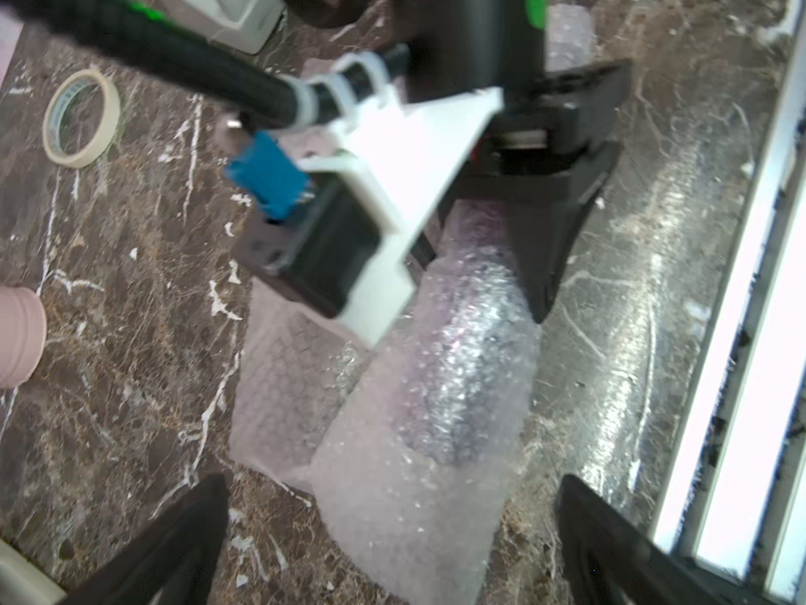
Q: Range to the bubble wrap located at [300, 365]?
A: About 24.6 cm
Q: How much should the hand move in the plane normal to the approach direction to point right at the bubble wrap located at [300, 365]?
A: 6.4 cm left; 6.3 cm down
